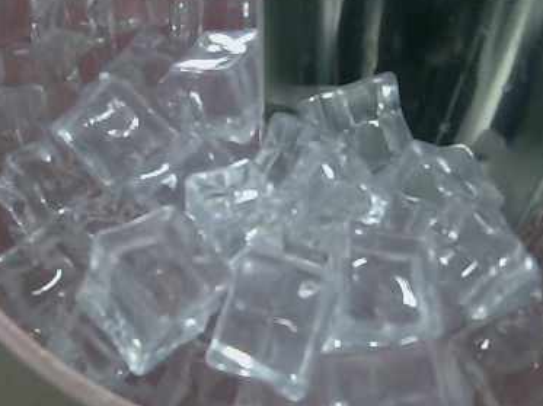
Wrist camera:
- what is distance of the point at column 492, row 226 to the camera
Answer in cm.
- 17.6 centimeters
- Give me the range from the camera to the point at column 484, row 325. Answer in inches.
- 6.4 inches
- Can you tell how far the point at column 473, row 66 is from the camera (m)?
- 0.190 meters
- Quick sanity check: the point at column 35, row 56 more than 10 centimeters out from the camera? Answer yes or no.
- yes
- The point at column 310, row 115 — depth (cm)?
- 19.2 centimeters
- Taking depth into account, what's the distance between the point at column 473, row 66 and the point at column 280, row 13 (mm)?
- 55 millimeters
